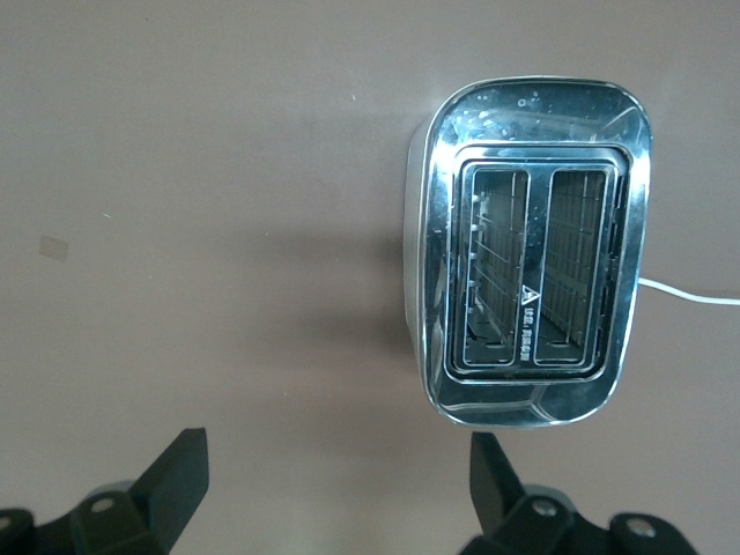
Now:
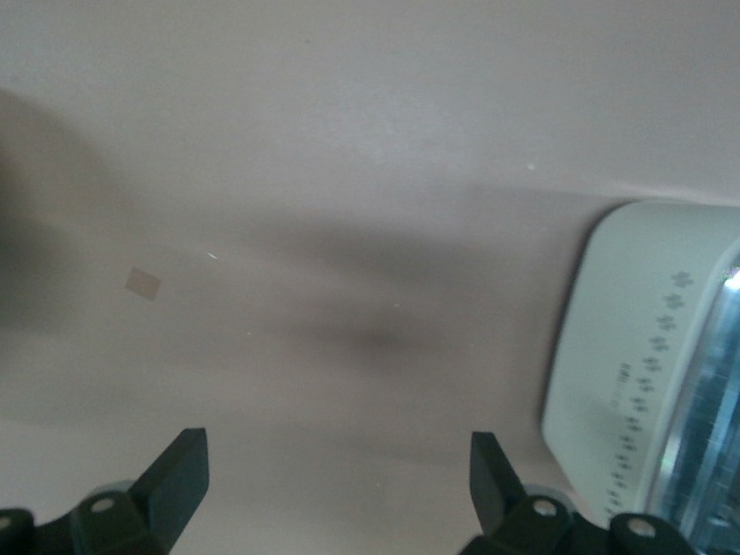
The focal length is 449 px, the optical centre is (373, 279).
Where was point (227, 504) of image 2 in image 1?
[163, 430]
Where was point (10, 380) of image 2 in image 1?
out of view
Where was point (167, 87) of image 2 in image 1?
[38, 75]
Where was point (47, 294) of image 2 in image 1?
out of view
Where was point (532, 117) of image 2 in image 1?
[346, 55]
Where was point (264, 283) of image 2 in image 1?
[154, 232]
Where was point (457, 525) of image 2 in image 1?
[360, 420]
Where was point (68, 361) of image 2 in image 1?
[4, 325]
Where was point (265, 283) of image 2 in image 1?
[155, 232]
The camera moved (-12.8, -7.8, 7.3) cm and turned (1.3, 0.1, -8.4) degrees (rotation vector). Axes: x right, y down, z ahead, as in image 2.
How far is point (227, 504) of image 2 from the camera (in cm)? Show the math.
Match in image 1: (163, 430)
Lens distortion: small
With the camera's turn undone = (163, 430) rotated by (-1.3, -0.1, 8.4) degrees = (140, 409)
Shift in y = 409 - 504 = -95 px
Pixels from centre = 409 - 279 = 130 px
Depth = (focal length · move down - pixels from centre · move ahead) / shift = (449 · (-7.8) - 130 · 7.3) / (-95) = (-3502.2 - 949) / (-95) = -4451.2 / (-95) = 46.9 cm
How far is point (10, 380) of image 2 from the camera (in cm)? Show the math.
Match in image 1: out of view, so can't triangulate
Depth by eye ≈ 43.7 cm
